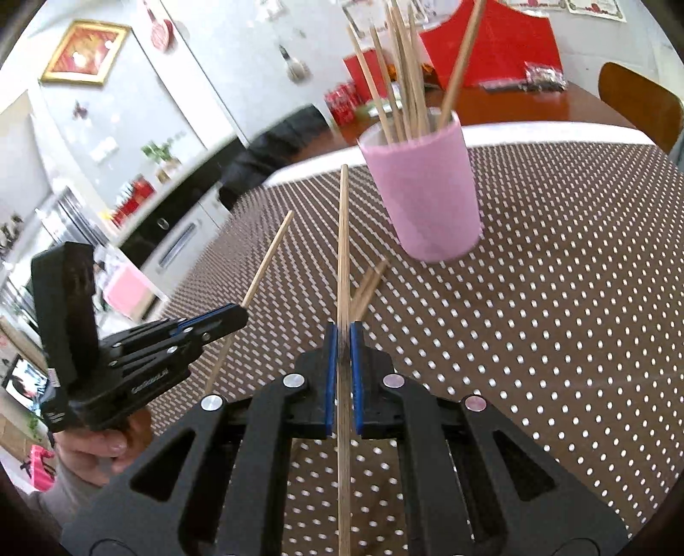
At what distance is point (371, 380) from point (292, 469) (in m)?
0.13

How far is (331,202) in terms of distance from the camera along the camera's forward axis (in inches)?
14.66

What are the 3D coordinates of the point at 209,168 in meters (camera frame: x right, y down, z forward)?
(-0.674, -0.487, 1.152)

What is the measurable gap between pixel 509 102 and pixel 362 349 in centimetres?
60.8

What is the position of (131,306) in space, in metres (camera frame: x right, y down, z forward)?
(-2.195, 0.438, 2.063)

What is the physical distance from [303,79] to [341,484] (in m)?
1.25

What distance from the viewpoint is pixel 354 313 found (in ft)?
0.71

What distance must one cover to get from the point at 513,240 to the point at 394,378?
0.18m

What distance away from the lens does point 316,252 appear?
11.96 inches

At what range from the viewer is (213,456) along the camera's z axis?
4.9 cm

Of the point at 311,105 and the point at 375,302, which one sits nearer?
the point at 375,302

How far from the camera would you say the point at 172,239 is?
100.1cm

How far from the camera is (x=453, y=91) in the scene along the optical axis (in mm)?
153

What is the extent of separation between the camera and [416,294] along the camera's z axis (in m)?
0.21

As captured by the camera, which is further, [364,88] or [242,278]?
[364,88]

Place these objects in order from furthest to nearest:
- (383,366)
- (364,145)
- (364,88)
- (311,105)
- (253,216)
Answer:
(311,105)
(364,88)
(253,216)
(364,145)
(383,366)

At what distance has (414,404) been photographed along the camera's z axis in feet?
0.22

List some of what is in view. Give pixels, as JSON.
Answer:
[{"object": "wooden chair", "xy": [637, 103]}]
